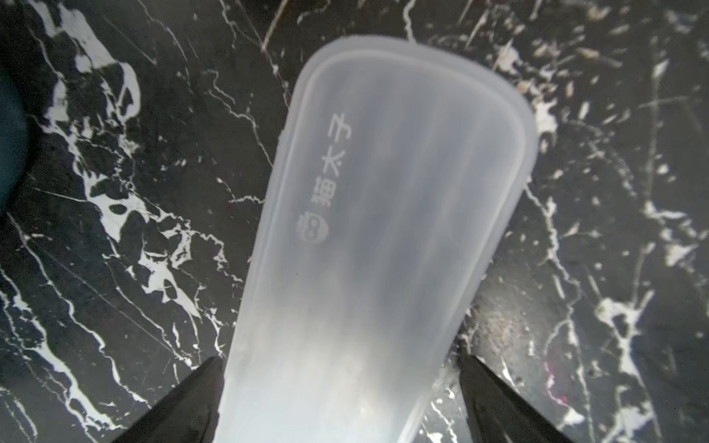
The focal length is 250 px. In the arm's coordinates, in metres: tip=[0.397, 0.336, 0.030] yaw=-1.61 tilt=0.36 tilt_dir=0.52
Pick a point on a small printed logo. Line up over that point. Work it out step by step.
Small printed logo: at (311, 226)
Spot straight below the gripper: (351, 342)
Error right in the picture ≈ -0.017 m
Error up in the picture ≈ 0.047 m
Picture right, in the arm's axes = (cos(yaw), sin(yaw)) = (cos(-1.61), sin(-1.61)) = (-0.039, -0.999)
Picture up, in the arm's axes = (-sin(yaw), cos(yaw)) = (0.999, -0.039)
Move = error right × picture right + error up × picture up = -0.017 × (-0.039, -0.999) + 0.047 × (0.999, -0.039) = (0.048, 0.015) m
New position = tip + move = (0.397, 0.336) + (0.048, 0.015) = (0.445, 0.351) m
Distance to move = √(0.048² + 0.015²) = 0.050 m
Lined up before moving (within 0.02 m)? 0.050 ≥ 0.02, so no
